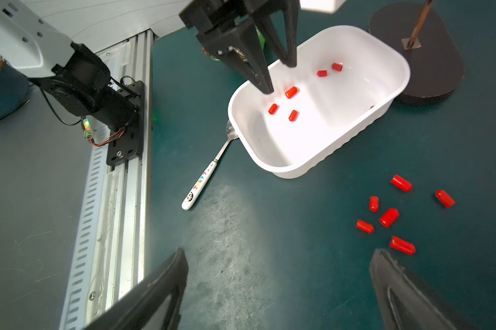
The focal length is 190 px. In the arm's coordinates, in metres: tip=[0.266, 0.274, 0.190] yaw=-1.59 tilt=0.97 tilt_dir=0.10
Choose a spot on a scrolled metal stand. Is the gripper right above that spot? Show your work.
Scrolled metal stand: pixel (428, 51)
Spot straight below the gripper: (298, 266)
Gap right in the picture ≈ 0.237 m
Gap up in the picture ≈ 0.305 m
Picture right, in the arm's axes = (cos(yaw), sin(yaw)) = (cos(-1.59), sin(-1.59)) = (-0.019, -1.000)
Picture up, in the arm's axes = (-sin(yaw), cos(yaw)) = (1.000, -0.019)
Move = gap right × picture right + gap up × picture up = 0.237 × (-0.019, -1.000) + 0.305 × (1.000, -0.019) = (0.300, -0.243) m
Target = tip + move = (0.266, 0.274) + (0.300, -0.243) = (0.566, 0.031) m
Distance to move = √(0.300² + (-0.243)²) = 0.386 m
Lined up (within 0.02 m)? 0.386 ≥ 0.02, so no
